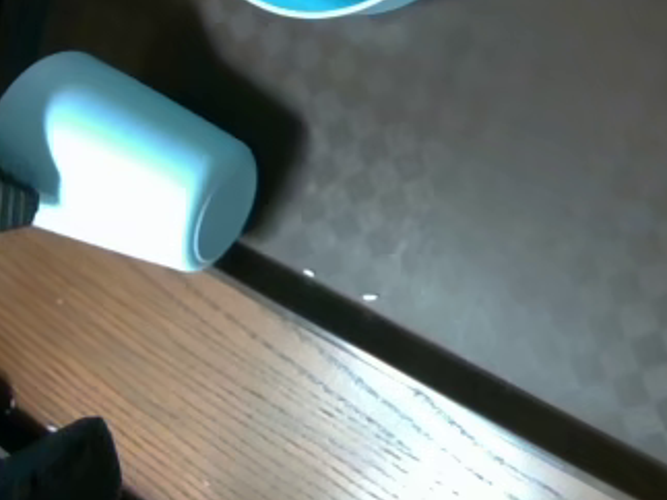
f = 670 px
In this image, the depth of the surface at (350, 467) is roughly 31 centimeters.
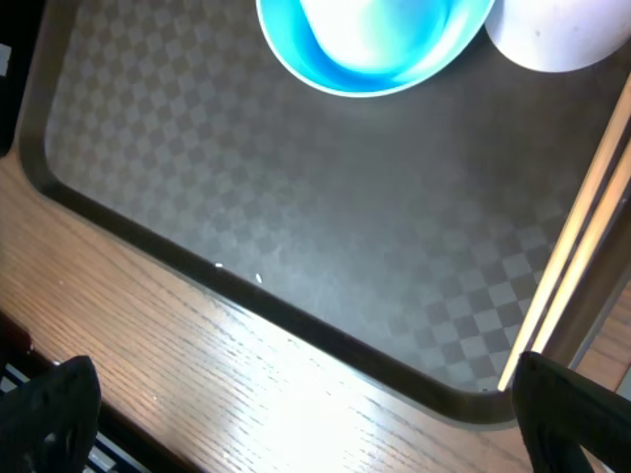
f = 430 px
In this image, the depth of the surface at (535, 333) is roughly 24 centimeters.
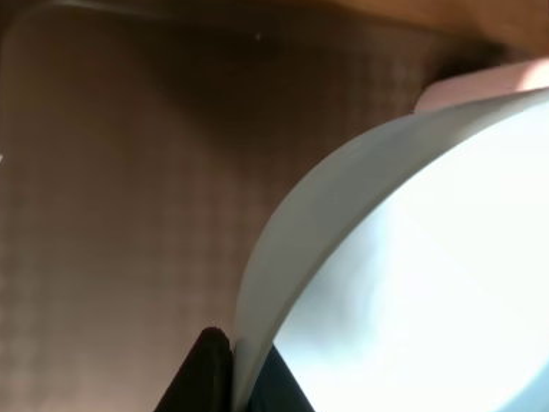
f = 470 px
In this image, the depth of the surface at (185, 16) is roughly 28 centimeters.
